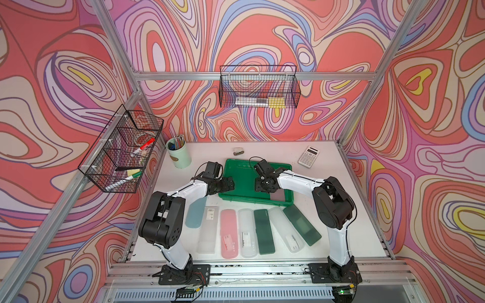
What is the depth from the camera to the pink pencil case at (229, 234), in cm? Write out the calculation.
Real size ≈ 22.2 cm
Edges: (229, 209), (229, 259)
Apparent size = 259 - 209 = 50 px
Focal length ≈ 190 px
Depth = focal length * real size / apparent size = 190 * 22.2 / 50 = 84.4 cm
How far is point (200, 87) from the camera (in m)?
0.984
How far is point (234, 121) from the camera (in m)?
1.154
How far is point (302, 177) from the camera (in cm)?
63.1
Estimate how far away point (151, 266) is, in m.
0.779
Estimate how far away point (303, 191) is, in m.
0.615
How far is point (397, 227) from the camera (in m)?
0.813
